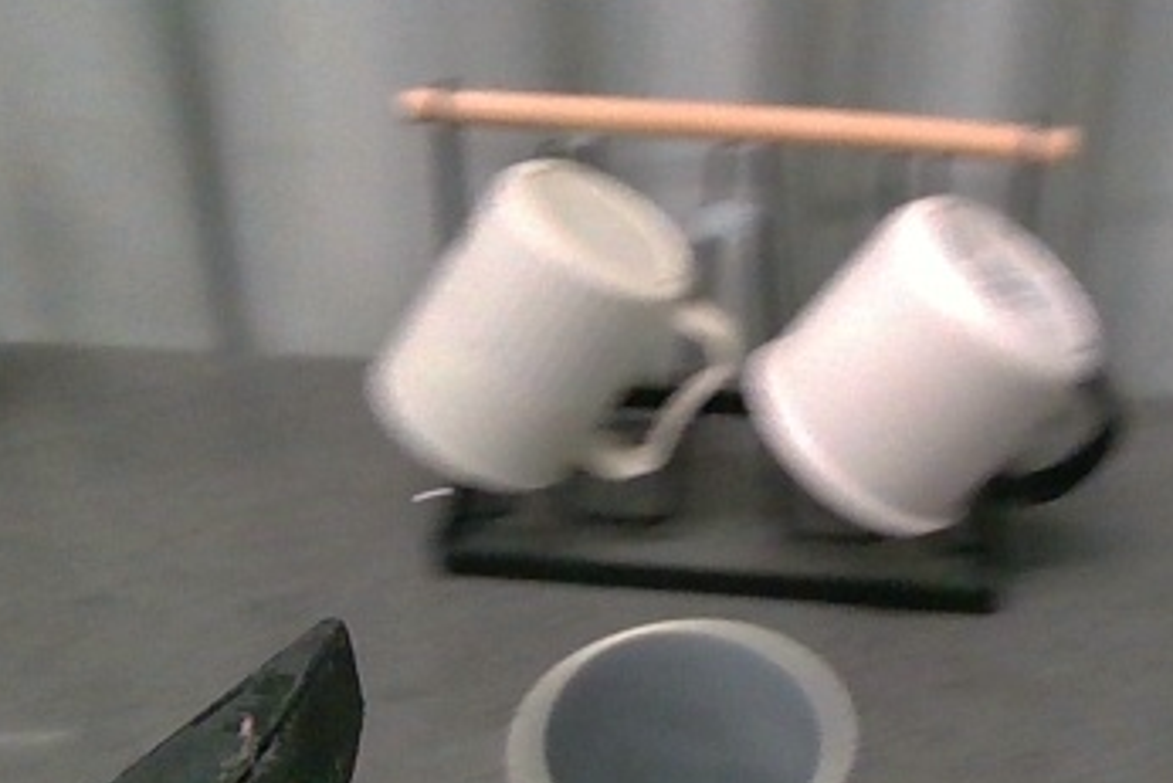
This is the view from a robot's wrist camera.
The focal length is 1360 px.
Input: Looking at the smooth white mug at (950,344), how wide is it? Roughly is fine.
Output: 0.12 m
